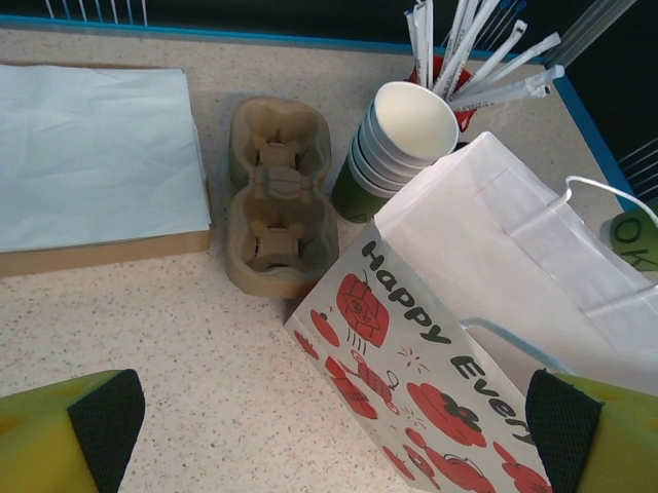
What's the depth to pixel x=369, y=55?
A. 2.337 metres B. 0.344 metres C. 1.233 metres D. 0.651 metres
D.
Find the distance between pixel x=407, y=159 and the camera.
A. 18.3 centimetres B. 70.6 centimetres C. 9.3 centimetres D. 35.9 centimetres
D.
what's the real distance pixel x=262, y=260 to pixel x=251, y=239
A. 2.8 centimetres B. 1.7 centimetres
A.
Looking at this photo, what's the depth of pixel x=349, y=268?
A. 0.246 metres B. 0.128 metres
A.
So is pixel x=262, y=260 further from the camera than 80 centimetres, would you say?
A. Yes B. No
B.
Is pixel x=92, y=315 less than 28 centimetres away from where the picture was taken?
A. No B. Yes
A.
